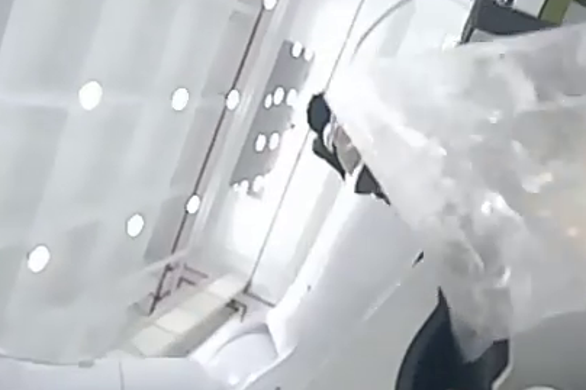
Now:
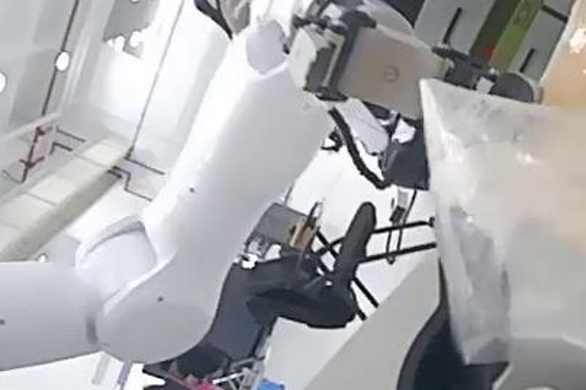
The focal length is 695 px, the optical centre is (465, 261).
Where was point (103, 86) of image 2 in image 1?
[227, 226]
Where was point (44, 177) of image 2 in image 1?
[170, 309]
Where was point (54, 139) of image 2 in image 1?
[181, 275]
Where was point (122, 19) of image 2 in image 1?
[247, 166]
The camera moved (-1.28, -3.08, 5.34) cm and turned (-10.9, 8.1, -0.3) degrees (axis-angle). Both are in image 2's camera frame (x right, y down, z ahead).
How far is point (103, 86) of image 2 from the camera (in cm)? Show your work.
Match in image 1: (227, 226)
Lens distortion: small
Corrected for the turn = (227, 226) rotated by (10.9, -8.1, 0.3) degrees = (102, 82)
Shift in y = 82 − 86 = -4 px, too small to triangulate
Depth by eye ≈ 634.7 cm
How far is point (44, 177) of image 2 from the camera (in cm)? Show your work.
Match in image 1: (170, 309)
Lens distortion: small
Corrected for the turn = (170, 309) rotated by (10.9, -8.1, 0.3) degrees = (44, 173)
Shift in y = 173 − 177 = -4 px, too small to triangulate
Depth by eye ≈ 615.6 cm
